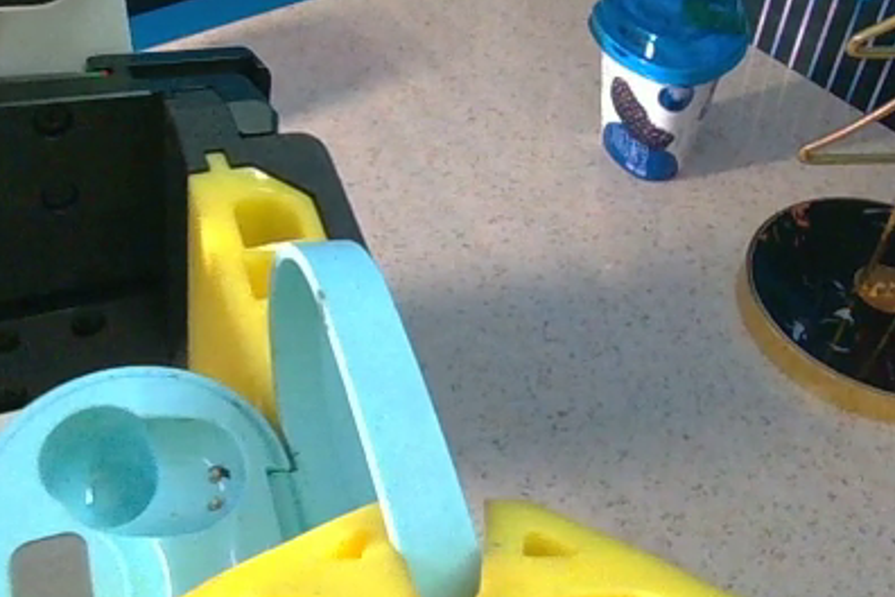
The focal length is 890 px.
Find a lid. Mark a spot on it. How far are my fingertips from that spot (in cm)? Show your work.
Where the fingertips would meet: at (454, 552), depth ≈ 9.3 cm
Lid: at (676, 32), depth ≈ 53.7 cm
Ahead = object depth - fingertip depth = 53.7 - 9.3 = 44.4 cm
Right of the fingertips ≈ 14.2 cm
Down from the fingertips ≈ -15.1 cm
Total distance = √(ahead² + right² + down²) = √(44.4² + 14.2² + (-15.1)²) = 49.0 cm
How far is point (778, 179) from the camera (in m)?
0.59
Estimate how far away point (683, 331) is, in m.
0.50
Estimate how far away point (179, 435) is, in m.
0.12
